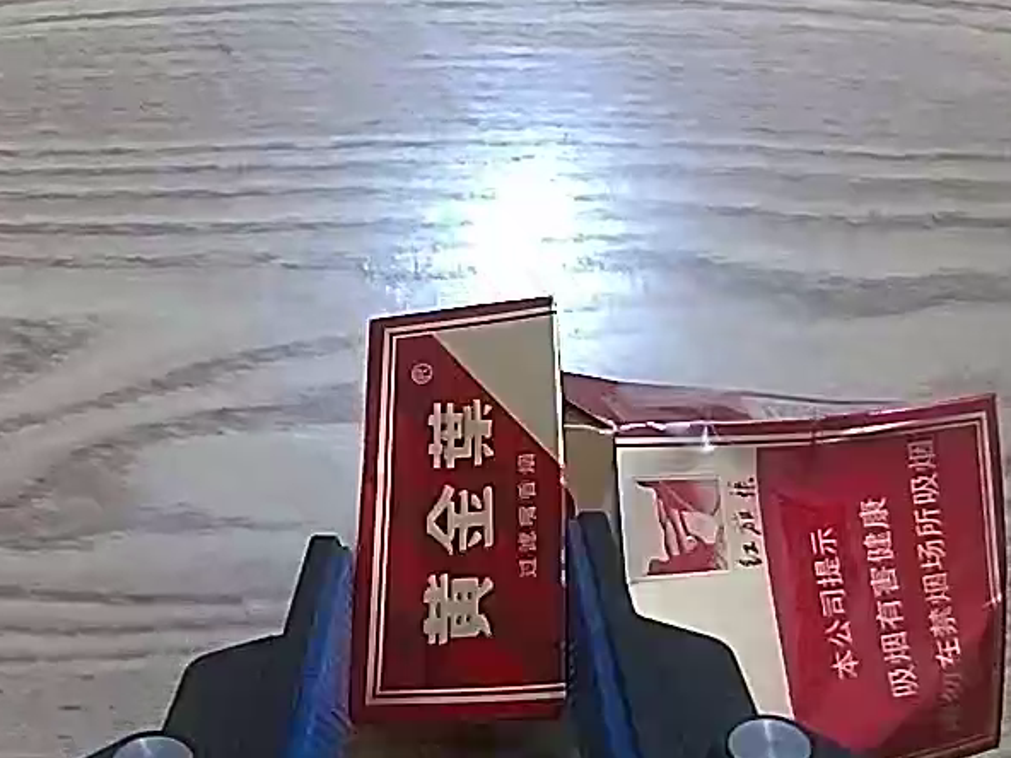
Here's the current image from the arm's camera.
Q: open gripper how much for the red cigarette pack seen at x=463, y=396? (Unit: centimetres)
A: Close to 2.5 centimetres.
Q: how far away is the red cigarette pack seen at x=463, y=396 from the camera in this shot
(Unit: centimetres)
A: Somewhere near 13.5 centimetres.
